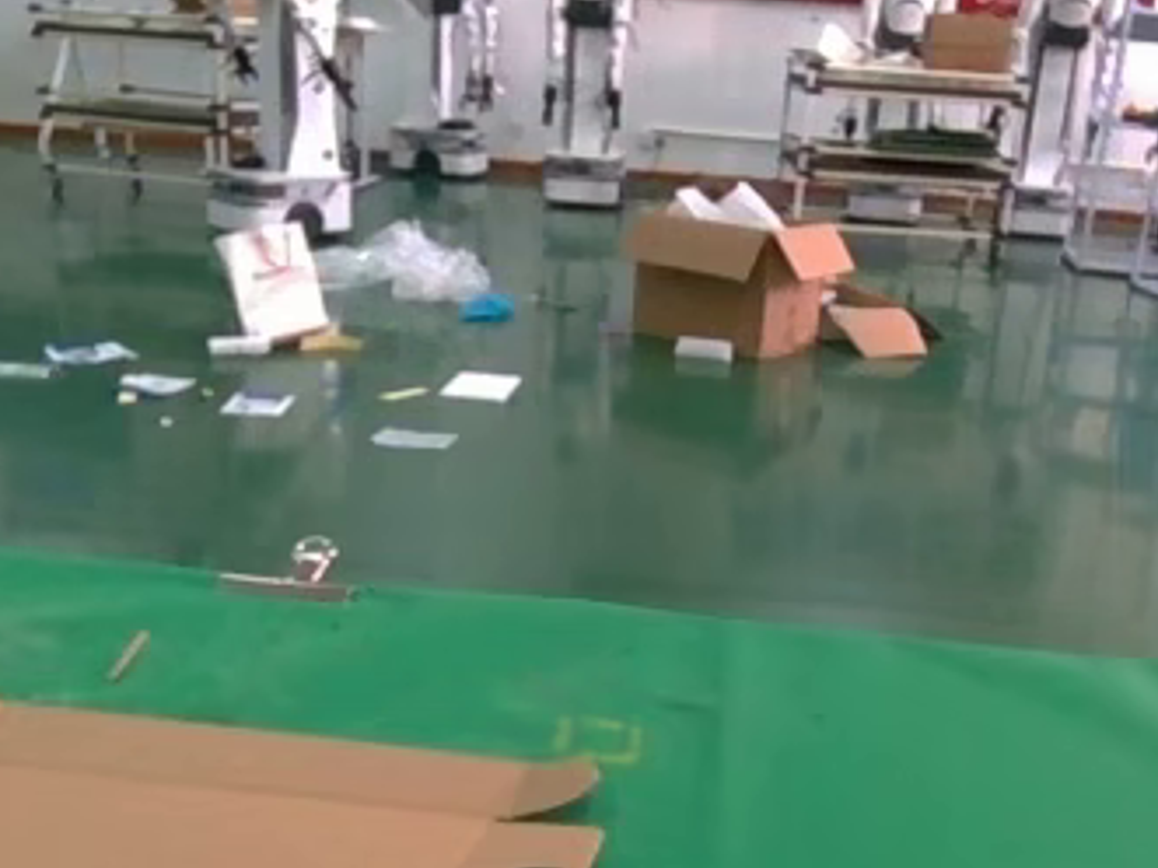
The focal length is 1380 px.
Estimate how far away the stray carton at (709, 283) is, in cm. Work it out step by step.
Actual span ≈ 56.7 cm
Opposite edges: (638, 278), (823, 293)
Apparent span = √((823 - 638)² + (293 - 278)²) = 186 px
Depth = focal length · actual span / apparent span = 1380 · 56.7 / 186 = 420.7 cm
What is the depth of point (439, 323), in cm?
426.5
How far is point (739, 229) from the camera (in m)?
3.922
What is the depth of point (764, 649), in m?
0.730
